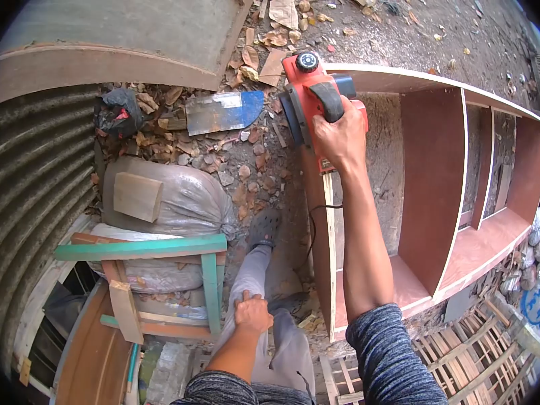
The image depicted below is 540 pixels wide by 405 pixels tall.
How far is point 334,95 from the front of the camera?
265mm

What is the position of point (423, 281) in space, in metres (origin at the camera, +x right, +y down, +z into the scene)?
(0.756, 0.385, 0.757)

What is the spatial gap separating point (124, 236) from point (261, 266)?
0.58m

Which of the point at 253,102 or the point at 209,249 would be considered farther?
the point at 253,102

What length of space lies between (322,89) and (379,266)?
28.4 cm

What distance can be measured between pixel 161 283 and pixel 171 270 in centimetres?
12.3

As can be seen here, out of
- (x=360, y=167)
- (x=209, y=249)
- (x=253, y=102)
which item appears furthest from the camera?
(x=253, y=102)

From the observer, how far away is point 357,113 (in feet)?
0.88

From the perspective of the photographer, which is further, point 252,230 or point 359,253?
point 252,230

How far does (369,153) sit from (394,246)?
593mm

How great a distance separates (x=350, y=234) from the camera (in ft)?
0.98

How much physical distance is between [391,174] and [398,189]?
0.11 metres

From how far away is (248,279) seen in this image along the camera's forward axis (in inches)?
26.33

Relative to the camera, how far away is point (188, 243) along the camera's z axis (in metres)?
0.66

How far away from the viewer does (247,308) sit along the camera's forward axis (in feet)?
1.61

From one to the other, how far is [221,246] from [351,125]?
562 mm

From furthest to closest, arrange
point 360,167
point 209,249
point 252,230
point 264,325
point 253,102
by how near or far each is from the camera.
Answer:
1. point 252,230
2. point 253,102
3. point 209,249
4. point 264,325
5. point 360,167

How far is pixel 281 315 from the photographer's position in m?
1.03

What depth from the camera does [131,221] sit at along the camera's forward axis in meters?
0.73

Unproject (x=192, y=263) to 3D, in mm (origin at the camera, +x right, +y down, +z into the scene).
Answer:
(-311, 242, 768)

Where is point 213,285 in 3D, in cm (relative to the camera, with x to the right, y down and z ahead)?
(-22.5, 32.9, 76.1)

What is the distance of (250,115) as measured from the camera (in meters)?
0.77

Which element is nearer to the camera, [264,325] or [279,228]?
[264,325]
